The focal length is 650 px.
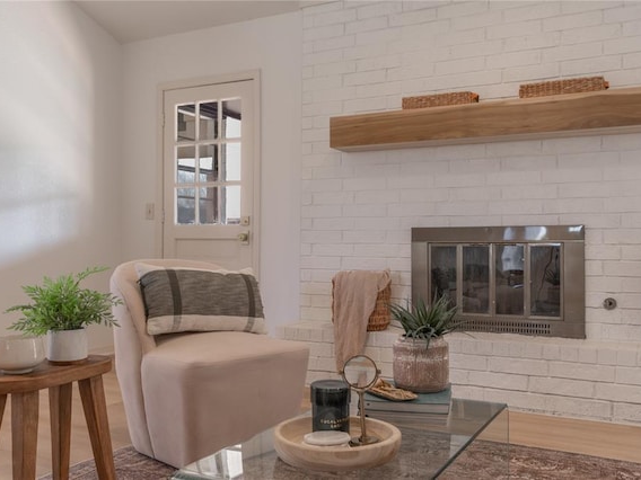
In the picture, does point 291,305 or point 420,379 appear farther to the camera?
point 291,305

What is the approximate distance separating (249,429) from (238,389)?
0.18 meters

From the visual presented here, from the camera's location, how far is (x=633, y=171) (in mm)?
3390

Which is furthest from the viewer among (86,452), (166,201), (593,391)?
(166,201)

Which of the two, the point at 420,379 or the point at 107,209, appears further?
the point at 107,209

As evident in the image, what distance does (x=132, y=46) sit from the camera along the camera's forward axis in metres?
5.00

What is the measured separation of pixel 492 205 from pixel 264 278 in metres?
1.59

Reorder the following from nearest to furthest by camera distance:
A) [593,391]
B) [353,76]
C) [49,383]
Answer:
1. [49,383]
2. [593,391]
3. [353,76]

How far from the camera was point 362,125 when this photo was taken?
381 centimetres

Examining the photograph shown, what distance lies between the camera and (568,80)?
3.34m

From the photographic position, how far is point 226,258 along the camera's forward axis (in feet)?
15.0

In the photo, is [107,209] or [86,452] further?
[107,209]

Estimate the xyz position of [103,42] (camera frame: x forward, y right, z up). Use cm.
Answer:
(486, -162, 148)

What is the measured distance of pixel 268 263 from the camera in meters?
4.40

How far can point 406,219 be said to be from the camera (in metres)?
3.94

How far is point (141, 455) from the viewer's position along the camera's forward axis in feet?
8.22

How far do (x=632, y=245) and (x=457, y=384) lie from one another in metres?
1.15

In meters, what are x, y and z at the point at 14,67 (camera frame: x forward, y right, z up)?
(4.09, -1.92, 1.09)

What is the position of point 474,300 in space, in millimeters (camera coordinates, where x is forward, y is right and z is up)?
(3733, 875, -343)

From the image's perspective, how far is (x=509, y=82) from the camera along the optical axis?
3.68 meters

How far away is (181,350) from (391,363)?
155 centimetres

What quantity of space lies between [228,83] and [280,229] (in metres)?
1.12

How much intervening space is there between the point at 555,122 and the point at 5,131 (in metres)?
3.23
